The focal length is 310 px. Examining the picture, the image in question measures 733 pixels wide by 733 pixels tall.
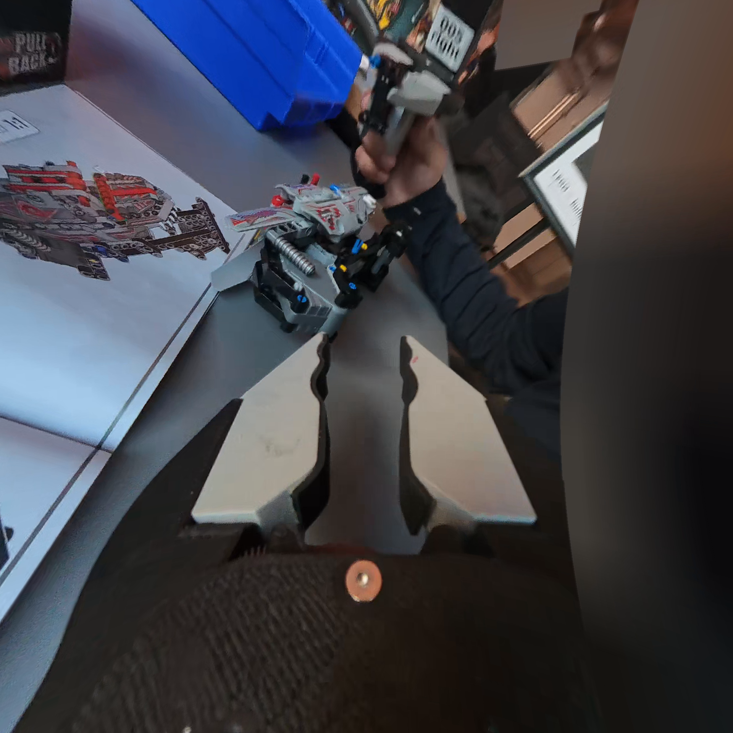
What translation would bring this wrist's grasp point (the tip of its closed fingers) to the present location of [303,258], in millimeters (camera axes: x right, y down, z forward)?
(-35, -46, 21)

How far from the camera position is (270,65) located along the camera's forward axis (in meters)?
0.28

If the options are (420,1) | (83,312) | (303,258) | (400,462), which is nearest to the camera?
(400,462)

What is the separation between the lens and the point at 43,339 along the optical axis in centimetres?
10.8

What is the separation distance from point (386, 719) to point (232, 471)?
0.05 metres

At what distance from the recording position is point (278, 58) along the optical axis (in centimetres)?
27.8

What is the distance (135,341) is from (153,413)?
3.1 cm

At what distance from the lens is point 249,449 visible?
0.254 ft

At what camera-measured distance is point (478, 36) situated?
0.28 m

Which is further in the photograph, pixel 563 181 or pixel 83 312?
pixel 563 181

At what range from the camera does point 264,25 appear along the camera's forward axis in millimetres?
265

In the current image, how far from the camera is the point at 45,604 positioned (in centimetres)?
8.9

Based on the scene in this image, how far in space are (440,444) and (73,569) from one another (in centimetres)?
12.0

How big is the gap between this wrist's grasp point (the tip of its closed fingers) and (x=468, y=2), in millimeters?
323

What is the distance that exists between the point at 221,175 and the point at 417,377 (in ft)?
0.82

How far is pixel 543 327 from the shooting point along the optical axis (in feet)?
1.25

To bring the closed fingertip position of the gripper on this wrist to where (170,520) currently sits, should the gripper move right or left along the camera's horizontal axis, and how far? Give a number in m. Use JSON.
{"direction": "left", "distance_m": 0.039}

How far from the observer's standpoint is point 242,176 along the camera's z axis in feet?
0.87

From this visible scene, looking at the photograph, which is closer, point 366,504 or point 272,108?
point 366,504

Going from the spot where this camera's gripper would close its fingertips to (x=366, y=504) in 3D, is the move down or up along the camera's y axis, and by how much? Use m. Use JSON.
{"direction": "down", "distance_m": 0.099}

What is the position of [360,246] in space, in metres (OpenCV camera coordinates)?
(-0.004, -0.082, 0.210)

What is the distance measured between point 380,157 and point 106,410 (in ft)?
1.04

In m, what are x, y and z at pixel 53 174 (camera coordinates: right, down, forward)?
(-0.154, -0.094, 0.151)

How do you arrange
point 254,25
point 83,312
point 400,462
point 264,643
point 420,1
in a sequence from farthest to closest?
point 420,1
point 254,25
point 83,312
point 400,462
point 264,643

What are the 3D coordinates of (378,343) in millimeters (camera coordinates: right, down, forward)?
(11, -21, 284)

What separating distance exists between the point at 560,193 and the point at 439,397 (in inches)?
29.80
